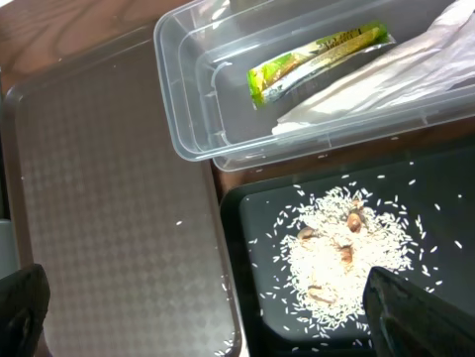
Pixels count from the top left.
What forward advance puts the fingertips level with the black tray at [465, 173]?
7.3 in.
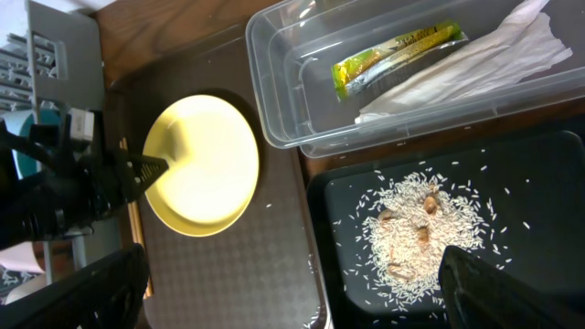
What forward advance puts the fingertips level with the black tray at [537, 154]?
7.3 in.
